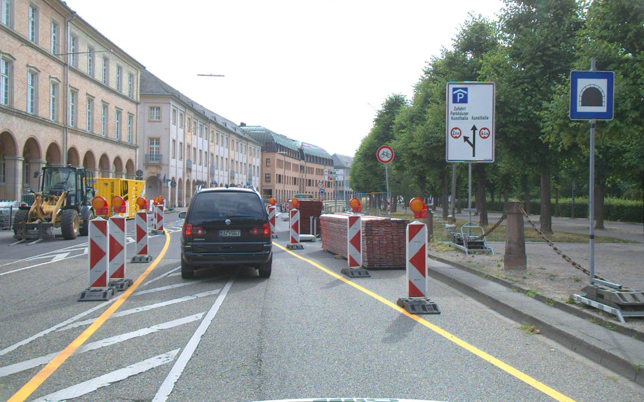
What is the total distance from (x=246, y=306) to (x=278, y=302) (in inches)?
19.3

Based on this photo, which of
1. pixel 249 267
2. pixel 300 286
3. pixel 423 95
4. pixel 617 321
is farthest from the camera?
pixel 423 95

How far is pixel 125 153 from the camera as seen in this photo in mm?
49963

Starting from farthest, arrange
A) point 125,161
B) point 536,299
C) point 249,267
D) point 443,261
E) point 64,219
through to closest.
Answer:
1. point 125,161
2. point 64,219
3. point 443,261
4. point 249,267
5. point 536,299

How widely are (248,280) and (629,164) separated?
2381 cm

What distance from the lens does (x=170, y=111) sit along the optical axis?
216 feet

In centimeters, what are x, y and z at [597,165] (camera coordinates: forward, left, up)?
(2920, -1458, 165)

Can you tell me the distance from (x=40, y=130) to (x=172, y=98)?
32.8 m

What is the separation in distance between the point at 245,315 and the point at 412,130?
28.2 meters

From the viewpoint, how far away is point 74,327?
6.45m

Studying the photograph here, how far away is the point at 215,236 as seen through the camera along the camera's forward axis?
9546mm

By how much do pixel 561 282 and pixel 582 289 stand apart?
0.60 m

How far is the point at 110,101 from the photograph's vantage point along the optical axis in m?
46.2

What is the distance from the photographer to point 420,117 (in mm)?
34368

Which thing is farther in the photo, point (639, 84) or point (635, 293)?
point (639, 84)

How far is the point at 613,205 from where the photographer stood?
159 ft

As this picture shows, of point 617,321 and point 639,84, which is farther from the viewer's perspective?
point 639,84

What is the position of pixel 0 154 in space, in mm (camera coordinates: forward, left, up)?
(35325, 21302, 2659)

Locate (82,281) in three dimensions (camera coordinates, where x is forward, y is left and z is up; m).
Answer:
(10.09, 4.57, -1.50)

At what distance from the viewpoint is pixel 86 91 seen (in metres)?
39.7

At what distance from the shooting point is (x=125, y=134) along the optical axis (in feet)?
164

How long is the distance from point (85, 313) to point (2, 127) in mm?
26918

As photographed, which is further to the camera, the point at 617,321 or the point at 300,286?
the point at 300,286
